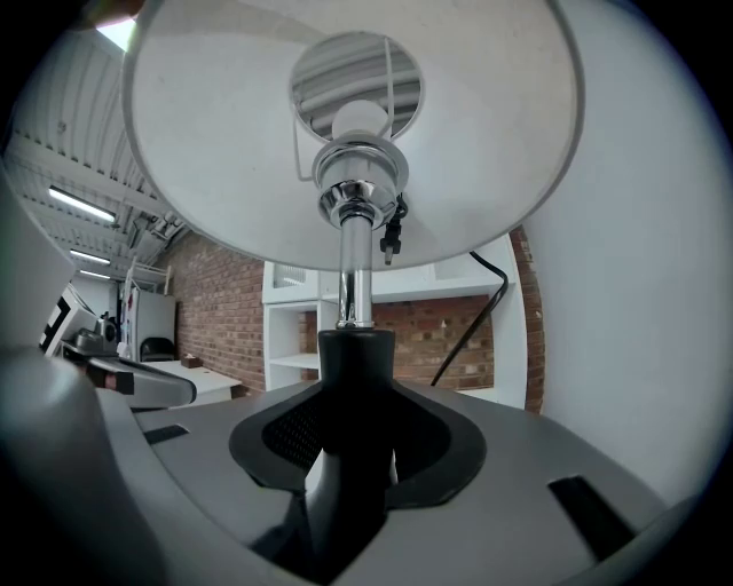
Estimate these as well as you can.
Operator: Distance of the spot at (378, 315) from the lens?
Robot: 87.1 cm
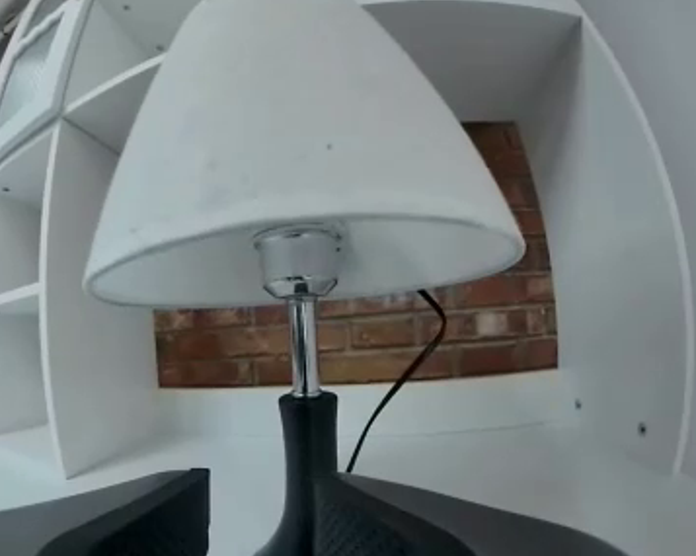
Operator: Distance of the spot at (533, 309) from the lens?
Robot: 51.7 cm
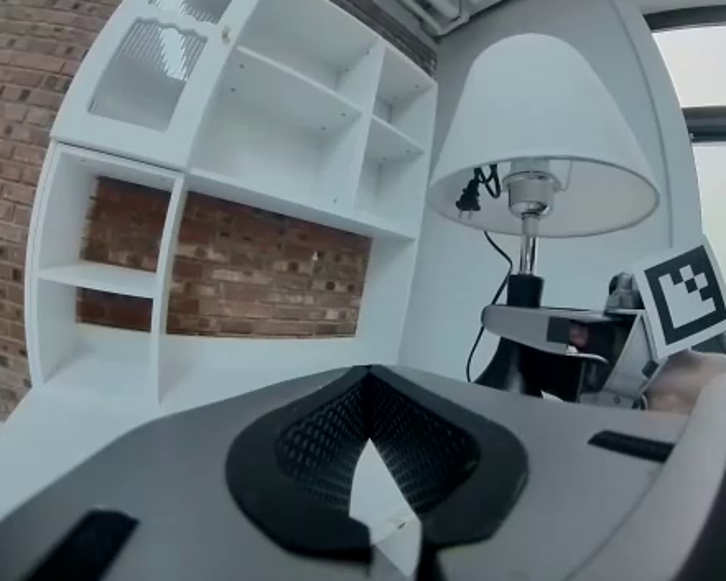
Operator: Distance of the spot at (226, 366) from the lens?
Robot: 70.7 cm
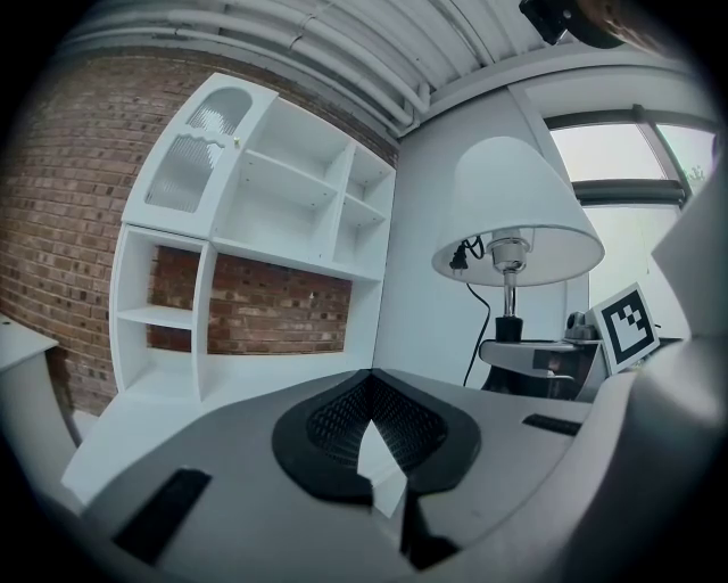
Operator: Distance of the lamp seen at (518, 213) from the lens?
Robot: 10.5 cm
